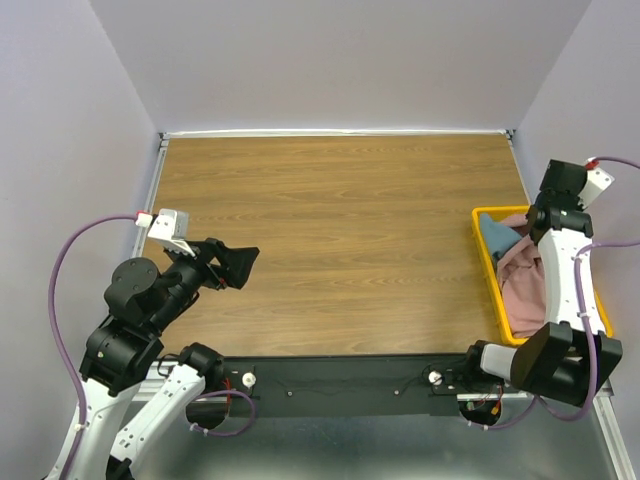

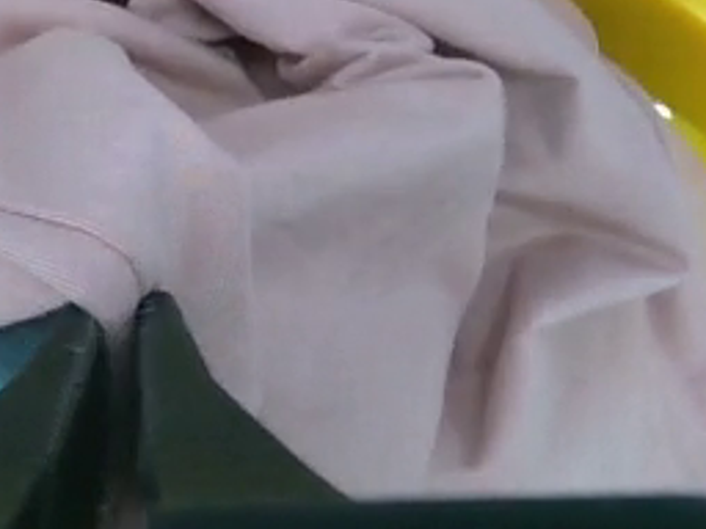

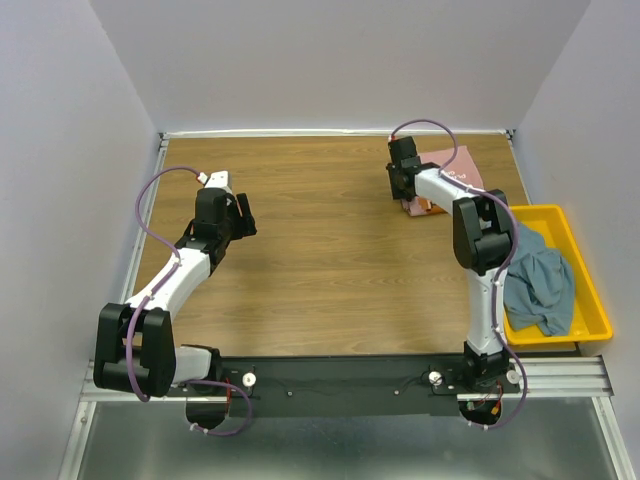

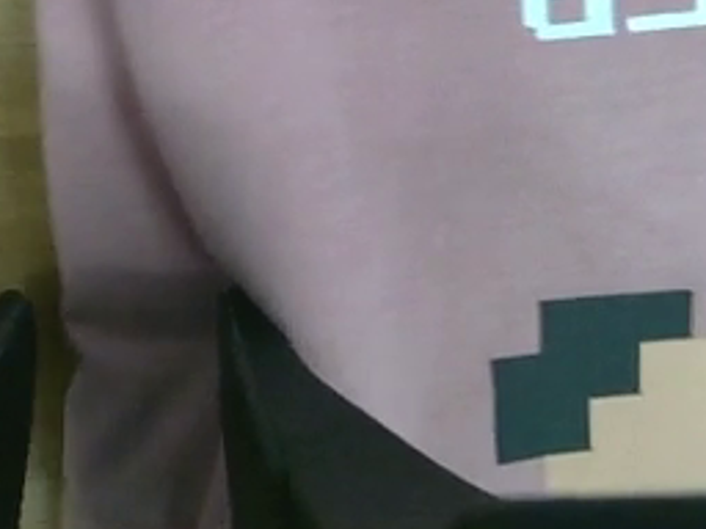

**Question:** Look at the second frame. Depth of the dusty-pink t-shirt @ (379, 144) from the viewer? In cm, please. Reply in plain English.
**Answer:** Roughly 21.5 centimetres.

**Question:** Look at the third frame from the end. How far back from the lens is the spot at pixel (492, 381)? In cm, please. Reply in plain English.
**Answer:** It's roughly 26.1 centimetres from the lens.

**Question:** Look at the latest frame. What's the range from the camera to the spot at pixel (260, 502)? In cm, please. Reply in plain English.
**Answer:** It's about 8.1 centimetres away.

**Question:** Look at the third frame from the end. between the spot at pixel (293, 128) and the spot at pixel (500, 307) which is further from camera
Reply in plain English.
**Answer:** The spot at pixel (500, 307) is further away.

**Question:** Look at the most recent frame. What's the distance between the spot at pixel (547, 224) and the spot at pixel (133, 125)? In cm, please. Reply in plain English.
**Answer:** I'd say 6.0 centimetres.

